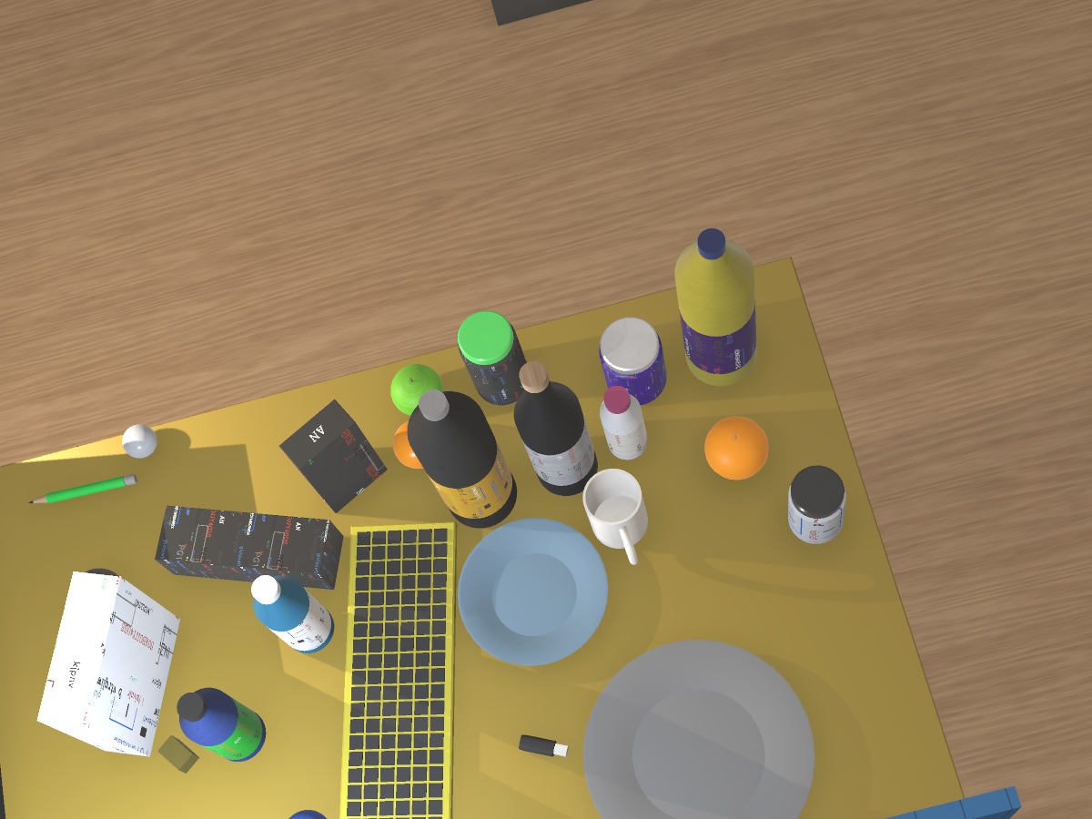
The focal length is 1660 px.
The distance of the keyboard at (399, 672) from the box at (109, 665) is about 0.33 m.
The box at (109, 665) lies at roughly 1.84 m from the camera.
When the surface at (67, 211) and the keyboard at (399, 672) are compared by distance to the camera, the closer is the keyboard at (399, 672).
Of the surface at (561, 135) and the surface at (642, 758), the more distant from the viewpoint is the surface at (561, 135).
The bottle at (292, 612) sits 1.87 m from the camera.
